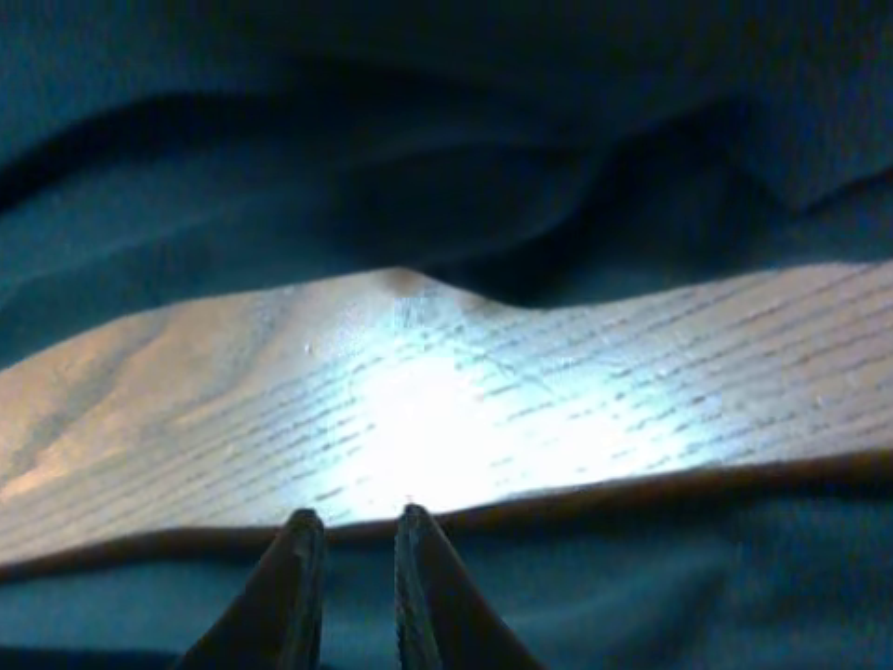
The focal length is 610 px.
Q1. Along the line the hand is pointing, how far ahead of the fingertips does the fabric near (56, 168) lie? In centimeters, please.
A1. 6

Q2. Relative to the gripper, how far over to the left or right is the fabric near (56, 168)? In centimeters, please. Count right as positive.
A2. -7

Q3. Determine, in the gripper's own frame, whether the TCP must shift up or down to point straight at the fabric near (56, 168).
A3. up

